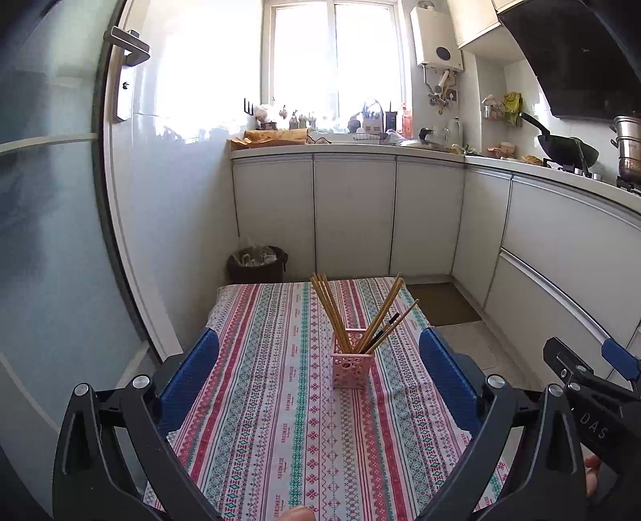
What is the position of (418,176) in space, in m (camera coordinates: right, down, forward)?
(0.496, -0.434, 1.124)

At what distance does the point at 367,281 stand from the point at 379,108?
1327mm

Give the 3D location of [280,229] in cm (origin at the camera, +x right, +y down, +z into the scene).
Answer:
(-20.2, -16.7, 124.2)

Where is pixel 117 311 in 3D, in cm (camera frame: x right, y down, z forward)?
(-33.1, 8.0, 29.8)

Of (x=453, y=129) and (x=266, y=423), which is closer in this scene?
(x=266, y=423)

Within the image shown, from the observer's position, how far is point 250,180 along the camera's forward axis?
1.14m

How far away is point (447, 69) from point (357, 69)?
0.68 m

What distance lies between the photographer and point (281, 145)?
1.06 m

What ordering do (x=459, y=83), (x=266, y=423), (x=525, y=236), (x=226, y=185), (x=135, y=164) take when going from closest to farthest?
(x=266, y=423) < (x=135, y=164) < (x=525, y=236) < (x=226, y=185) < (x=459, y=83)

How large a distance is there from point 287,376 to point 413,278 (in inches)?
43.22

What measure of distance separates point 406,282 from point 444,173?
0.66 metres

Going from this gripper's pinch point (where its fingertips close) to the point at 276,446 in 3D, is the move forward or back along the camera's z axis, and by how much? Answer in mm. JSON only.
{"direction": "forward", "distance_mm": 192}

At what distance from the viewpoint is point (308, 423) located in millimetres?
371

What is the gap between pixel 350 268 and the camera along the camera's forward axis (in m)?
1.34

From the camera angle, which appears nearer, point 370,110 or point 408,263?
point 408,263

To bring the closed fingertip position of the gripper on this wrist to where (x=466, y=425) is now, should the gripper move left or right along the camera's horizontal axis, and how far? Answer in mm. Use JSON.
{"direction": "right", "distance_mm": 50}

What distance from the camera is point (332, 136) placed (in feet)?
5.09

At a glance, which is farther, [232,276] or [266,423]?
[232,276]

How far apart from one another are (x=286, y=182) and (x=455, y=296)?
1112mm

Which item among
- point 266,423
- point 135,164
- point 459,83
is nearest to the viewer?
point 266,423

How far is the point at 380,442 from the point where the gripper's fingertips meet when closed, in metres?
0.34

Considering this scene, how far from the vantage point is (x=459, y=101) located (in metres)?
1.34

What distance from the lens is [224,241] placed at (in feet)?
3.44

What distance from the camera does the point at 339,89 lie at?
1501 mm

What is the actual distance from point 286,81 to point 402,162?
1.15 m

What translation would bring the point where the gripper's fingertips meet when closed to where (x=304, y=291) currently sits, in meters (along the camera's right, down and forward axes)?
(-0.049, 0.056, 0.645)

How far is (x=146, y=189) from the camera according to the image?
480mm
